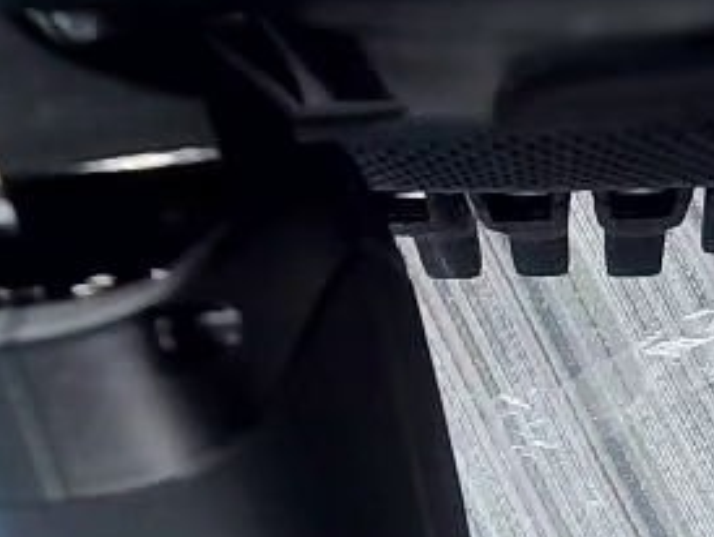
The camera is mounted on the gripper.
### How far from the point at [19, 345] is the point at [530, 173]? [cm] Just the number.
4.3

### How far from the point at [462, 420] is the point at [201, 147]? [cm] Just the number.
61.7

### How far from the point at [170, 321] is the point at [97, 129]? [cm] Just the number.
1.5

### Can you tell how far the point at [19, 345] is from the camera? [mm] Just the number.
49

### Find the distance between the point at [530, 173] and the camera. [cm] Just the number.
7.3

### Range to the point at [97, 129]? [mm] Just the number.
57

